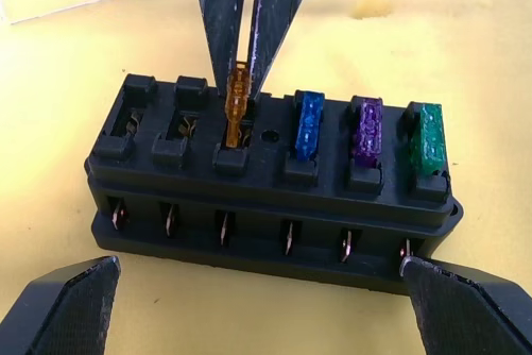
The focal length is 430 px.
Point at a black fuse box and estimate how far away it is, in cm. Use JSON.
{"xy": [179, 196], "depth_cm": 11.2}
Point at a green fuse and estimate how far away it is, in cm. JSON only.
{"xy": [427, 142], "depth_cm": 10.6}
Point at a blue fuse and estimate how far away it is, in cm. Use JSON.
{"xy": [313, 100], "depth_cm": 11.3}
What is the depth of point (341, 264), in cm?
11.6
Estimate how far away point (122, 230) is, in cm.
12.2
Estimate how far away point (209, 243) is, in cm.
12.0
